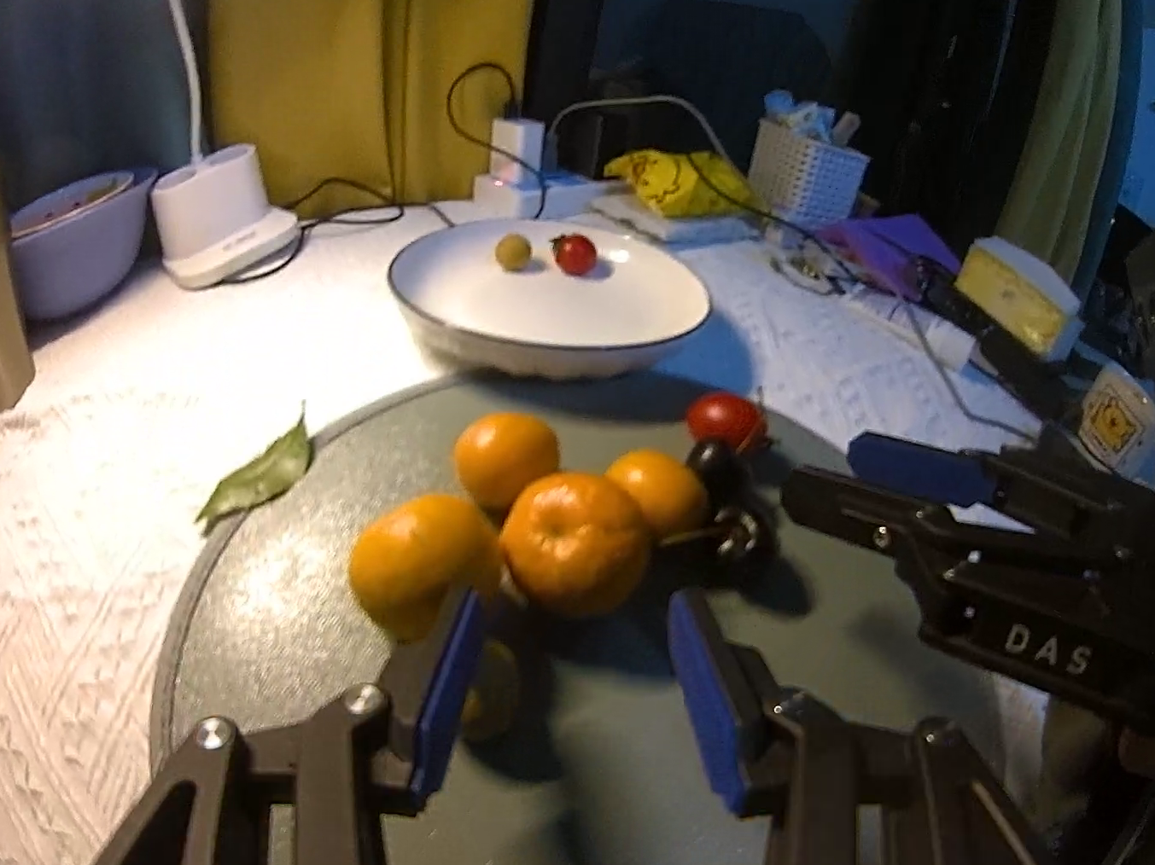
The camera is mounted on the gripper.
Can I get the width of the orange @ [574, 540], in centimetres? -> 4.3 cm
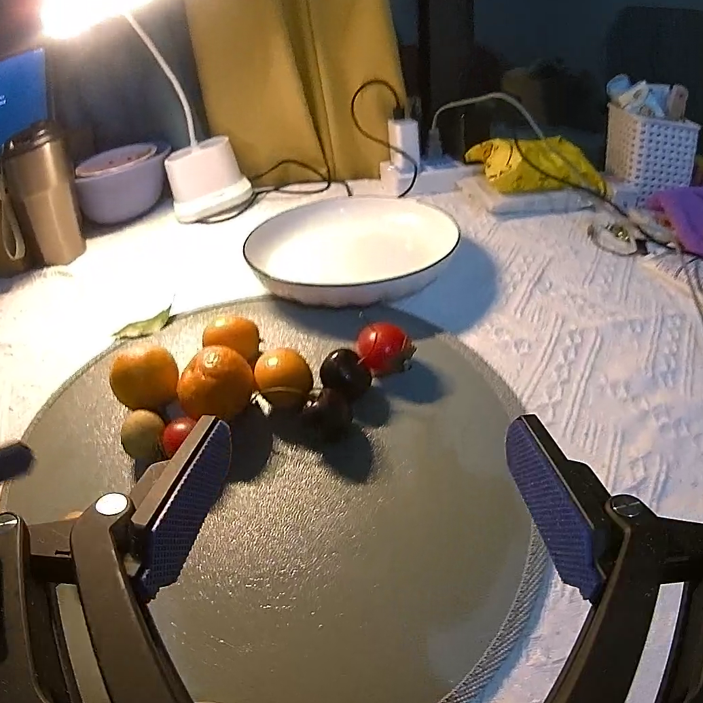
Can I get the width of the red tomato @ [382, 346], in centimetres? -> 3.0 cm
